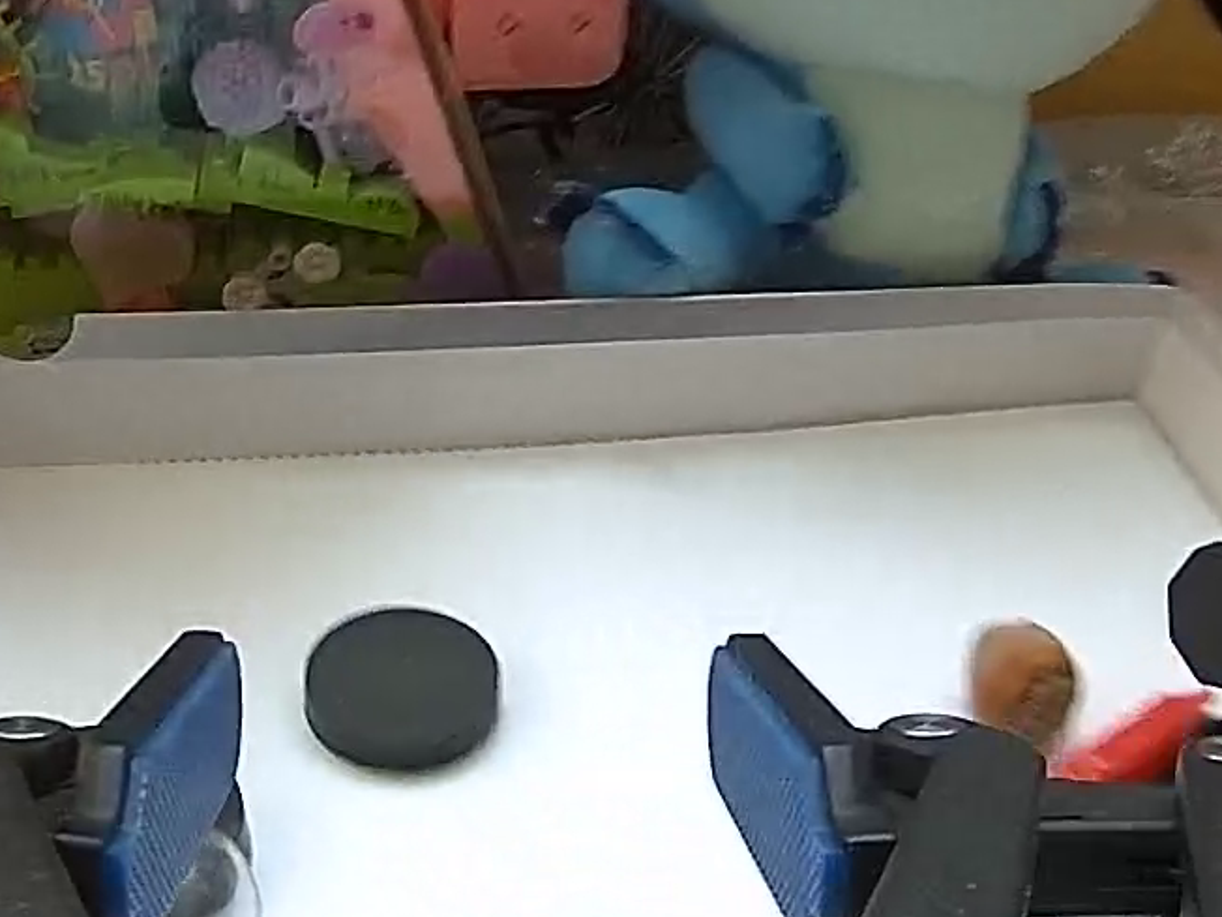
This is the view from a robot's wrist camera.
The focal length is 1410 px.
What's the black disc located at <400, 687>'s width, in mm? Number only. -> 33
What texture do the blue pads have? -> The blue pads have a fine, grid-like texture.
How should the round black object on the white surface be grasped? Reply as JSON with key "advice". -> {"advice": "Centre the jaws around it, lower them close to the surface, and close gently on opposite edges."}
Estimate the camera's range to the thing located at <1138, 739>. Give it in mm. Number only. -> 217
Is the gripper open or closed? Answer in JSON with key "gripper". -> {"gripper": "open"}
